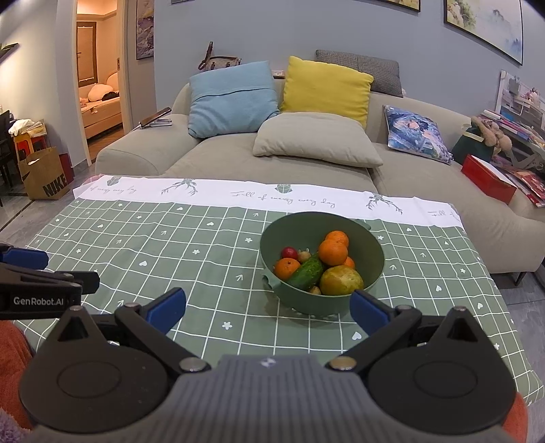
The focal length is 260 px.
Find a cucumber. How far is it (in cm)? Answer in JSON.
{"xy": [308, 272], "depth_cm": 36.3}
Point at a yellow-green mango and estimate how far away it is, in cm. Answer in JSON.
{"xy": [342, 280], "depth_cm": 34.9}
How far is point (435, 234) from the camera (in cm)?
54.7
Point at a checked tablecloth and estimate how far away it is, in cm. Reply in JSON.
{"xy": [170, 238], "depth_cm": 50.5}
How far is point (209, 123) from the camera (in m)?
1.08
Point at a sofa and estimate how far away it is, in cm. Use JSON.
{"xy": [217, 152], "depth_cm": 90.9}
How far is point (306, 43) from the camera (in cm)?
117.8
